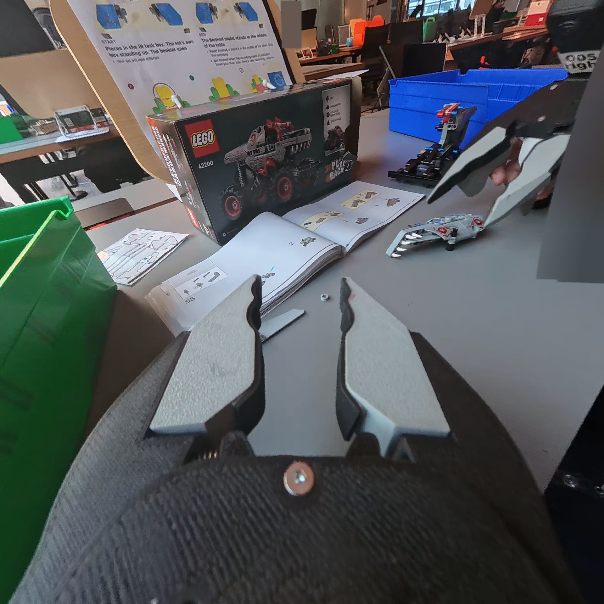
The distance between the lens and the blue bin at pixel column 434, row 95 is 51.4 cm.
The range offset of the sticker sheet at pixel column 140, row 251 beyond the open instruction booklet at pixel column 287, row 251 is 6.7 cm.
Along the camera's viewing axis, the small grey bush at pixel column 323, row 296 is 25.5 cm out.
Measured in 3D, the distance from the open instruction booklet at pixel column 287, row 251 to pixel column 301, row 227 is 5.4 cm.
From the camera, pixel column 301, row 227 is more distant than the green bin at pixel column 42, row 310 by 15.3 cm.
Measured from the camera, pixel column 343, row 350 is 8.7 cm away.
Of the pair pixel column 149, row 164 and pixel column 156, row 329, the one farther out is pixel column 149, row 164.
